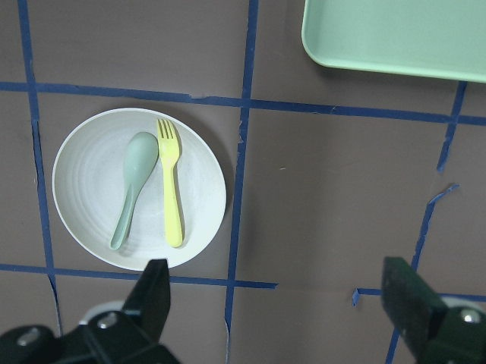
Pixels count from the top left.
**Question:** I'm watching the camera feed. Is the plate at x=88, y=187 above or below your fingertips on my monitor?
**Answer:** above

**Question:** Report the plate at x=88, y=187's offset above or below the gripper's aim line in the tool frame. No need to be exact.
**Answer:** 1 inch down

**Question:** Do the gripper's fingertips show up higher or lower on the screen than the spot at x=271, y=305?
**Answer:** higher

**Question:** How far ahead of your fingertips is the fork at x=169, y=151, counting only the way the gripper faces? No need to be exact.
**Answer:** ~10 inches

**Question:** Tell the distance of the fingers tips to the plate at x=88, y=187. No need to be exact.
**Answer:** ~13 inches

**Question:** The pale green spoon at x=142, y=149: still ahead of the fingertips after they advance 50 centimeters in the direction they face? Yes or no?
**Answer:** no

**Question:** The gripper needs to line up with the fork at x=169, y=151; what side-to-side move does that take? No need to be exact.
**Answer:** 4 inches left

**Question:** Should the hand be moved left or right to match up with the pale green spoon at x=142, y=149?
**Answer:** left

